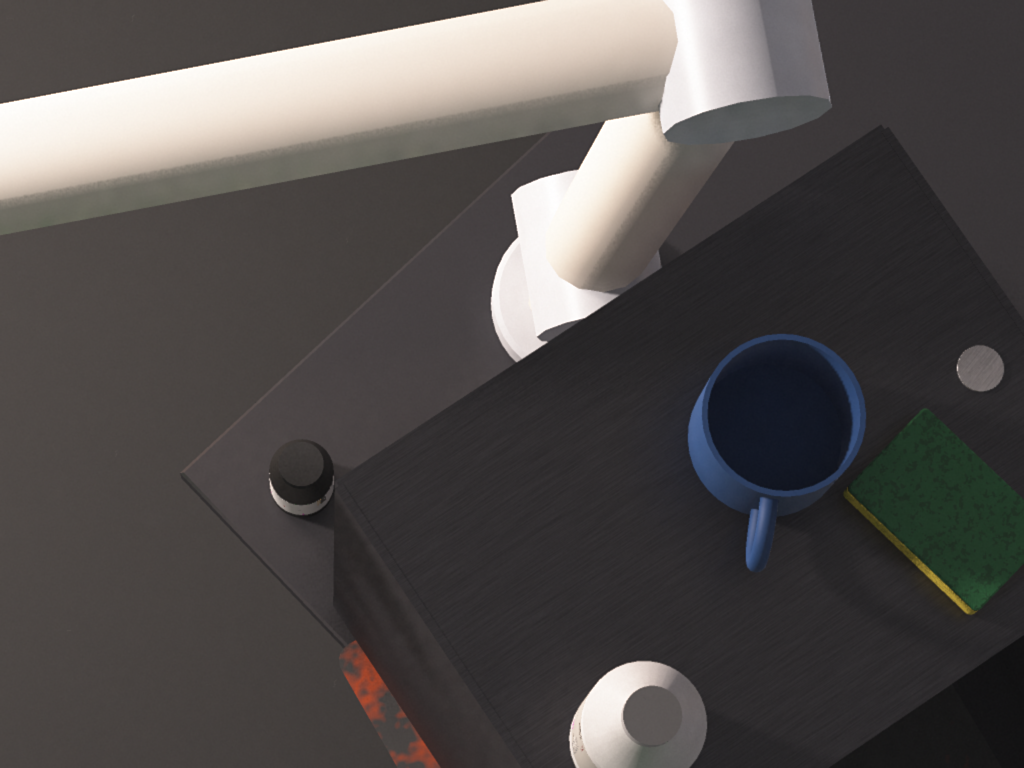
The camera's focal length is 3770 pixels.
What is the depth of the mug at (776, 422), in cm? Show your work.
Real span ~ 10.6 cm
Opposite edges: (716, 496), (835, 353)
Span in the image = sqrt((835 - 716)**2 + (496 - 353)**2) = 186 px
Depth = focal length * real span / span in the image = 3770 * 10.6 / 186 = 214.8 cm
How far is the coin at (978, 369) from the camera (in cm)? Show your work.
Real span ~ 2.5 cm
Opposite edges: (964, 384), (996, 352)
Span in the image = sqrt((996 - 964)**2 + (384 - 352)**2) = 45 px
Depth = focal length * real span / span in the image = 3770 * 2.5 / 45 = 209.4 cm
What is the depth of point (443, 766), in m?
2.553
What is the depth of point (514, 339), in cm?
260.3
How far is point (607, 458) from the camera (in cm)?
206.9
